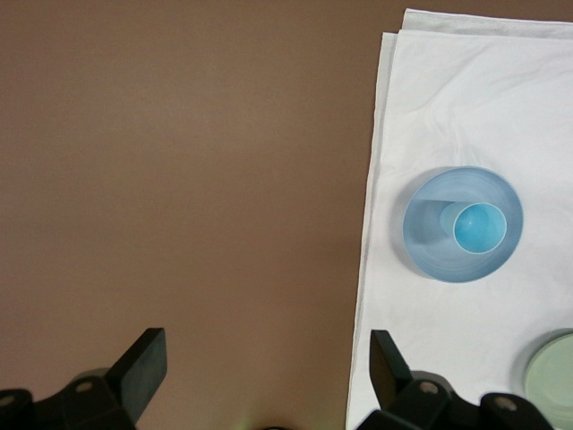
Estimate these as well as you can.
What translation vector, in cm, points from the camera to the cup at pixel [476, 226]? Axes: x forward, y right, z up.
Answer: [55.0, 29.9, -1.2]
